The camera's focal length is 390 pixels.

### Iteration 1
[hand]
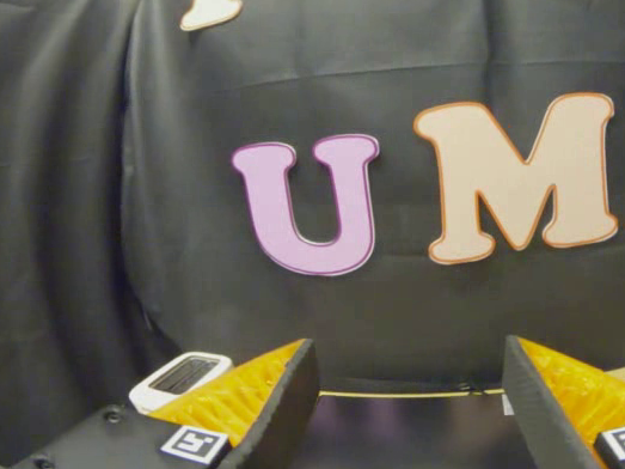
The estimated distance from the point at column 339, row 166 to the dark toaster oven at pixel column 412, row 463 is 586 mm.
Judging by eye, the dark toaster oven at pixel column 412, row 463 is 482 mm from the camera.
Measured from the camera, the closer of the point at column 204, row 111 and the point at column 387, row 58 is the point at column 387, row 58.

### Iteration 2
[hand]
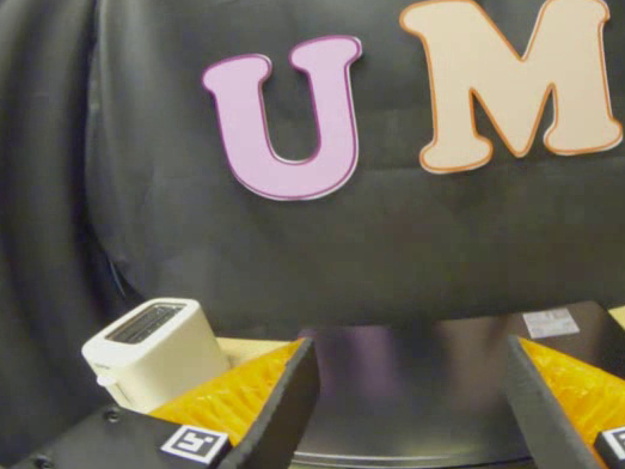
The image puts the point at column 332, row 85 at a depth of 592 mm.
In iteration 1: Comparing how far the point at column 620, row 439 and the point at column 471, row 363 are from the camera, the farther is the point at column 471, row 363.
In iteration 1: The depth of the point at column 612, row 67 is 481 mm.
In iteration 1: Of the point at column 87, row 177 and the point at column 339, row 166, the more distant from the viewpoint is the point at column 87, row 177.
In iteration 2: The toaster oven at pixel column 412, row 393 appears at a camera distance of 285 mm.
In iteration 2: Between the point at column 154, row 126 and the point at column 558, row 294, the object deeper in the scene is the point at column 154, row 126.
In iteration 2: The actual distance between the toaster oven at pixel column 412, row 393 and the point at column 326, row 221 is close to 433 mm.
